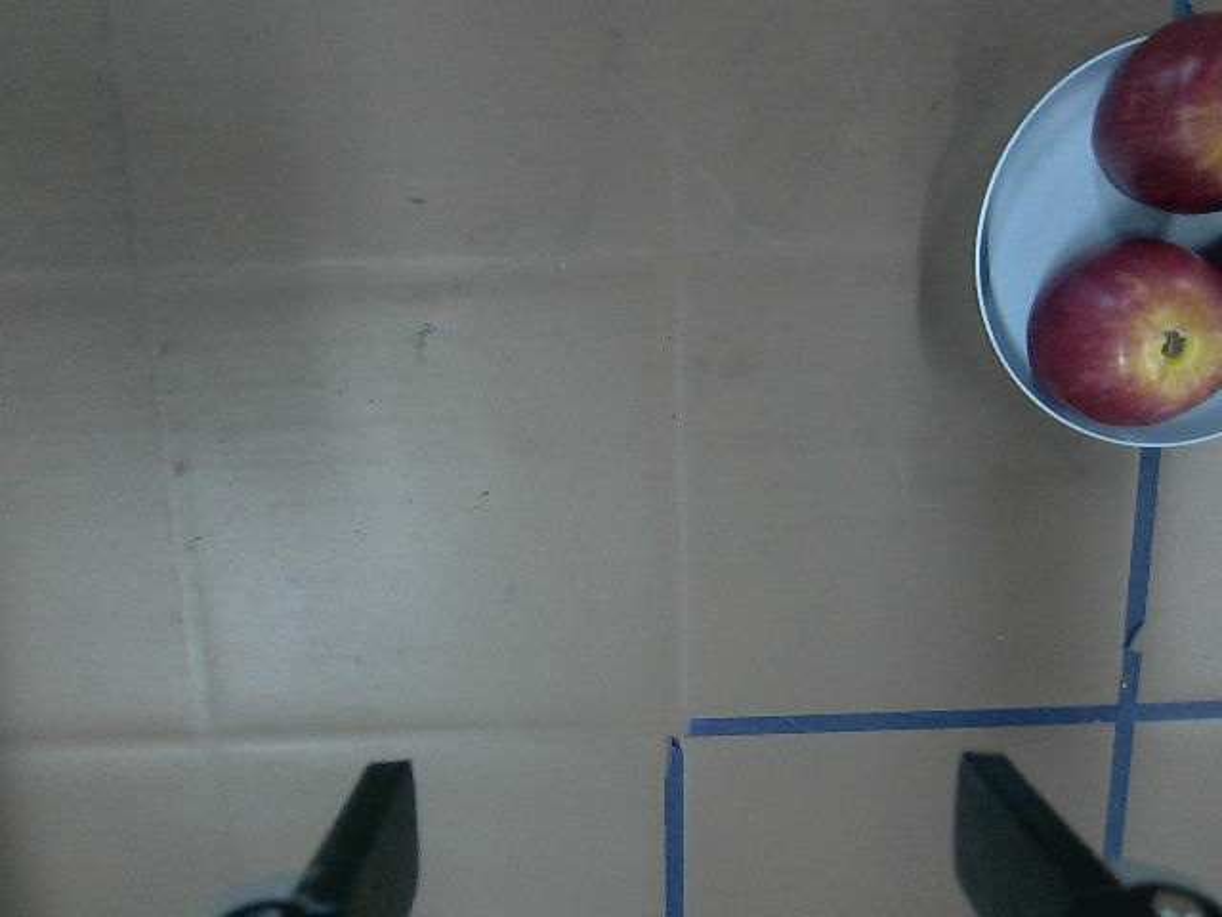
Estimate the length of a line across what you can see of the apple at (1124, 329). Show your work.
Real size ~ 7.7 cm
Opposite edges: (1124, 241), (1124, 425)
Size in pixels = 425 - 241 = 184 px
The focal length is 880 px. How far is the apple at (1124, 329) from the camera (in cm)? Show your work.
Distance from the camera = focal length * real size / size in pixels = 880 * 7.7 / 184 = 36.8 cm
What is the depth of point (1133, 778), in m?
0.469
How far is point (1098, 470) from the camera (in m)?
0.436
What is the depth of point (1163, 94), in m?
0.343
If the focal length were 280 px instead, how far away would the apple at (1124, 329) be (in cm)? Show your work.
Distance from the camera = focal length * real size / size in pixels = 280 * 7.7 / 184 = 11.7 cm
